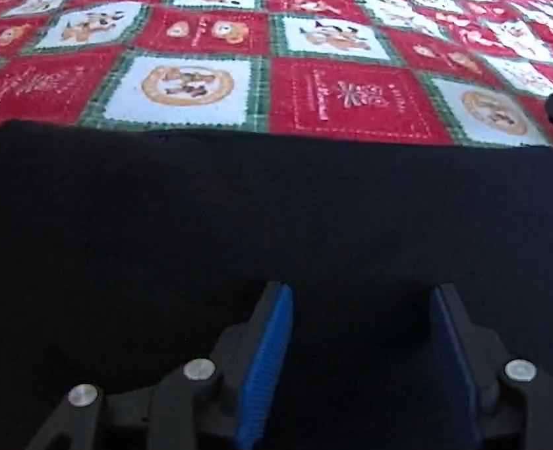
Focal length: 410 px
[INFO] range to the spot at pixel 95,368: 10.0 cm
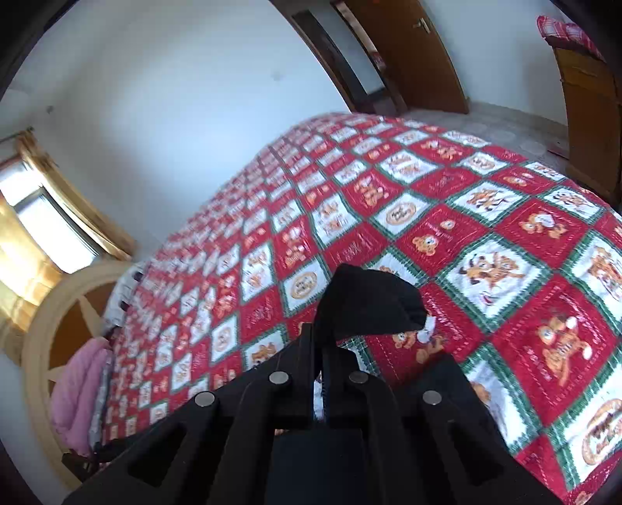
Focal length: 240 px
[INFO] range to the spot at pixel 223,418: 6.1 cm
